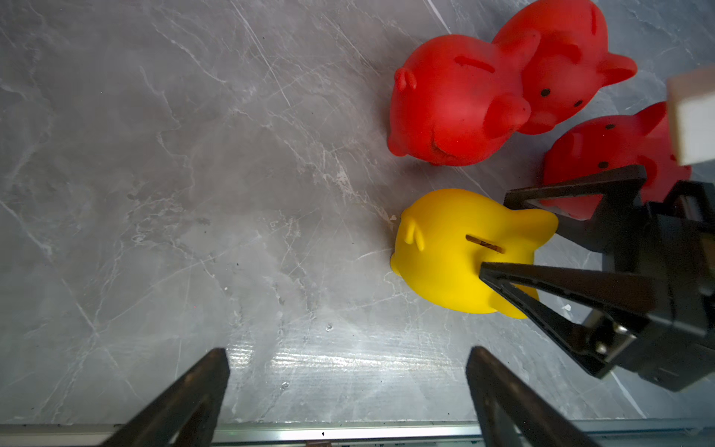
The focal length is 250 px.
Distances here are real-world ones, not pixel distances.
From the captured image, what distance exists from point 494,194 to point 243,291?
0.986 ft

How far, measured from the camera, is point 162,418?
0.061 meters

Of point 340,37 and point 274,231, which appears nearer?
point 274,231

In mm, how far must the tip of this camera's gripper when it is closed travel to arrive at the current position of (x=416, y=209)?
142

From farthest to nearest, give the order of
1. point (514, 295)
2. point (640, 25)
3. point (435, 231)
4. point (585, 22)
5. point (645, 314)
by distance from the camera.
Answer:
1. point (640, 25)
2. point (585, 22)
3. point (435, 231)
4. point (514, 295)
5. point (645, 314)

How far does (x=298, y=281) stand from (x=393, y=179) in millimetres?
145

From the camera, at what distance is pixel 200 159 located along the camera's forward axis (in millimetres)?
243

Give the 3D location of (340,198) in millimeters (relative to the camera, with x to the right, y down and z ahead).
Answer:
(-10, -21, 266)

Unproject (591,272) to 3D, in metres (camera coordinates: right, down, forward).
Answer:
(0.127, 0.026, 0.131)

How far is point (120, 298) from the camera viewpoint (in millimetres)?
221

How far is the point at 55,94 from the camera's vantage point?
0.735 feet

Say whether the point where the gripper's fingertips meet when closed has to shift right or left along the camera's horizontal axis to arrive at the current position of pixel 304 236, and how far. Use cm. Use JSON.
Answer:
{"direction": "left", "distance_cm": 4.7}

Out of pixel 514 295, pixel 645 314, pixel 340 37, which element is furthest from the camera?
pixel 340 37

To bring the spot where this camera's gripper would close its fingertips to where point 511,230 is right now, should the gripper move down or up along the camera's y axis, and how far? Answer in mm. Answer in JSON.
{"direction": "up", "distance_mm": 43}

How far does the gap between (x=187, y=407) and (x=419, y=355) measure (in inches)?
9.83

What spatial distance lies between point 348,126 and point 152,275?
233mm

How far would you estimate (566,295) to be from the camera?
0.441ft

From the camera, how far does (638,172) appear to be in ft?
0.536

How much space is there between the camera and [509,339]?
29.2 cm

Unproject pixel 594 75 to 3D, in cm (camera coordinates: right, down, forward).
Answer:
(21.8, -12.0, 22.2)

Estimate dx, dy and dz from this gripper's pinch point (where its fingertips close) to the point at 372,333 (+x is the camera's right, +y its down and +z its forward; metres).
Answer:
(0.023, 0.061, 0.166)

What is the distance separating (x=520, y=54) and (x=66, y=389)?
44.9 centimetres

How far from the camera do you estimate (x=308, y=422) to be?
0.795ft

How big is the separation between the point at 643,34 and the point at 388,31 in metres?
0.416

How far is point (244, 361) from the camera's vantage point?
0.236 metres

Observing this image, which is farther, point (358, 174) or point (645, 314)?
point (358, 174)

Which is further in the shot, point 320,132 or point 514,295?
point 320,132
